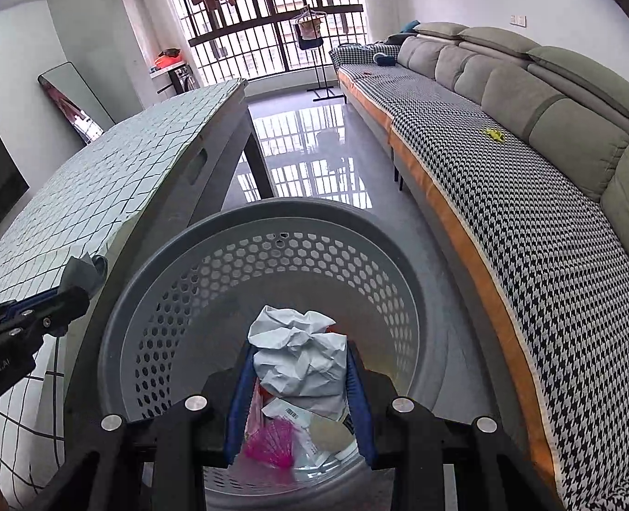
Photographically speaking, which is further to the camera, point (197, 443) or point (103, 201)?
point (103, 201)

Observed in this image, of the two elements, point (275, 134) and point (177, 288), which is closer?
point (177, 288)

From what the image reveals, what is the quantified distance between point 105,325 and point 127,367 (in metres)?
0.043

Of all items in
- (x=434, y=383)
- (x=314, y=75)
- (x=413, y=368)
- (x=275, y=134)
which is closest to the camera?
(x=434, y=383)

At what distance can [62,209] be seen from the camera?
0.378 metres

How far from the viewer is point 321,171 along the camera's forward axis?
174.0 centimetres

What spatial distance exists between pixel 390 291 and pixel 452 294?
33.20 inches

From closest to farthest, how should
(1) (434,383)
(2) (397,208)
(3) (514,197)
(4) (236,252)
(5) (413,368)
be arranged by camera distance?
(1) (434,383) < (5) (413,368) < (4) (236,252) < (3) (514,197) < (2) (397,208)

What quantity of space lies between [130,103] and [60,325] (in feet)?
8.445

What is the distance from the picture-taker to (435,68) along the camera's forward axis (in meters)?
1.589

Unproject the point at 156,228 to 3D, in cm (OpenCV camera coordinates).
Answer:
(-18.7, -3.7, 30.1)

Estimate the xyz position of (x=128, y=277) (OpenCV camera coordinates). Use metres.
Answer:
(-0.186, 0.018, 0.240)

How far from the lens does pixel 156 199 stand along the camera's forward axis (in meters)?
0.297

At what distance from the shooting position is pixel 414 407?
0.226 ft

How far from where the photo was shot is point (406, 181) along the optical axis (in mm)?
1206

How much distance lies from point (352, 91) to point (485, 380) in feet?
6.085

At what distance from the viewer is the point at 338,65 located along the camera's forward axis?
2225mm

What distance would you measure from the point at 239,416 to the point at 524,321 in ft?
1.877

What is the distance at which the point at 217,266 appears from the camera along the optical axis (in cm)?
29.6

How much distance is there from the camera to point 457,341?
0.812 meters

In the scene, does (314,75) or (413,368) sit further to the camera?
(314,75)

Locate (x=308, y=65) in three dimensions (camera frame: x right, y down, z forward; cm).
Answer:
(-4.8, -260.6, 323.5)

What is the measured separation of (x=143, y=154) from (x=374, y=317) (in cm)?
46.6
